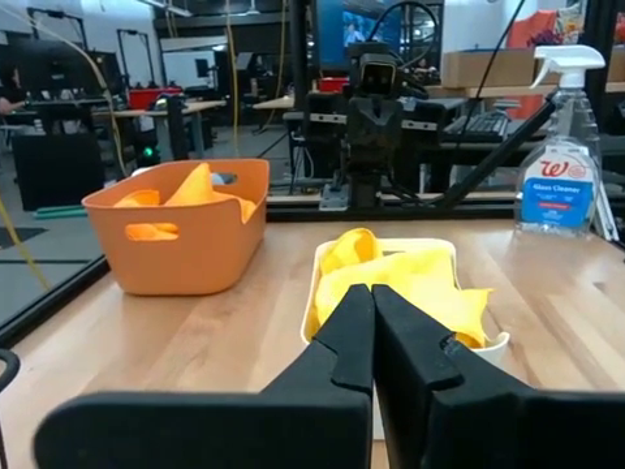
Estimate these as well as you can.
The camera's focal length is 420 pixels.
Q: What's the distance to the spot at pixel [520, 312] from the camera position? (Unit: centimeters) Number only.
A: 43.7
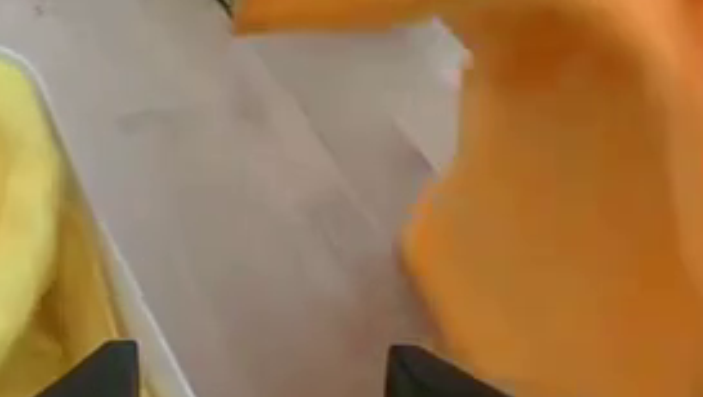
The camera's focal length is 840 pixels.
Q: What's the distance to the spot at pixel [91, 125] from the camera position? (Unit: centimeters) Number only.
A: 36.8
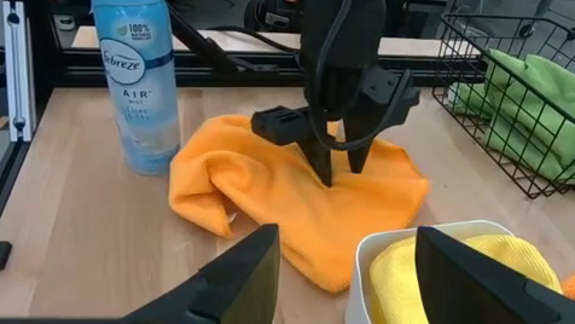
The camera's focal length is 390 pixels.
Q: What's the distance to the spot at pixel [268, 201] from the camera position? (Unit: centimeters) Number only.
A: 37.5
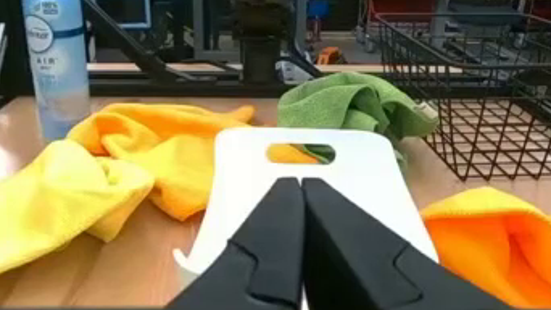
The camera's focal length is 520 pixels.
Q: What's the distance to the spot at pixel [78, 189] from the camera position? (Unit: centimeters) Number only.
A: 36.9
